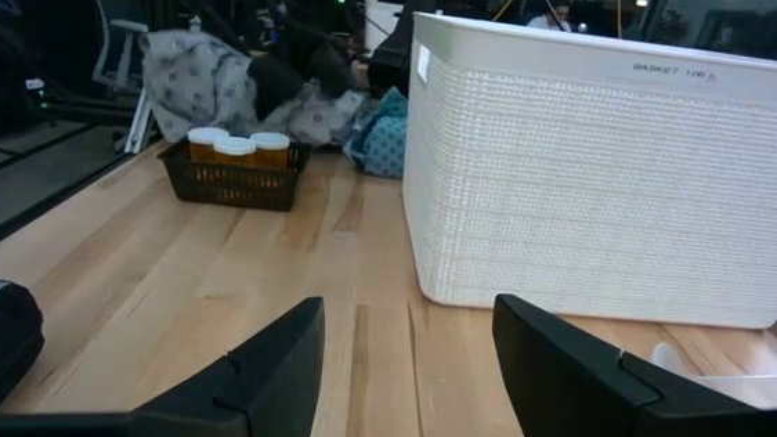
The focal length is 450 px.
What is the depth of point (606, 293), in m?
0.385
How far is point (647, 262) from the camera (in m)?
0.366
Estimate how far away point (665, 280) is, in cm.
37.7
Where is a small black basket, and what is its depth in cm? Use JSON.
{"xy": [208, 183], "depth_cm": 48.5}
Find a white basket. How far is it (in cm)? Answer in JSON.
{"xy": [614, 173], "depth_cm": 32.0}
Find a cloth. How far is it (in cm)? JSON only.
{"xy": [373, 150], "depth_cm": 63.1}
